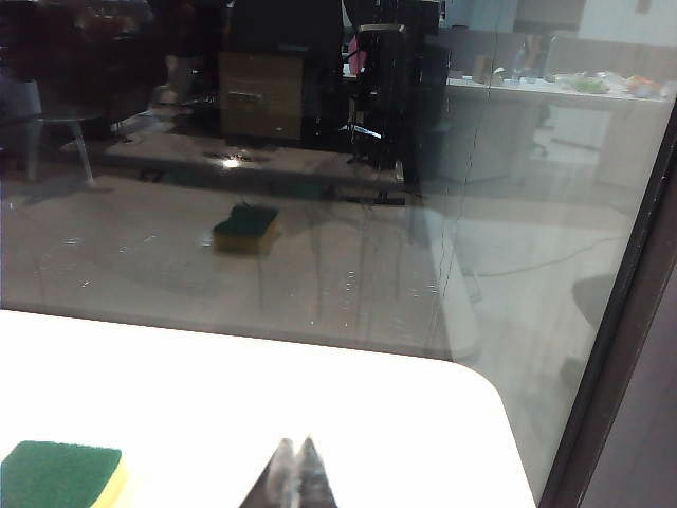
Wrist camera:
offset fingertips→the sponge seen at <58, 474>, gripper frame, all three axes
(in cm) left by 16.7, then down by 18.6, then forward by 11.3
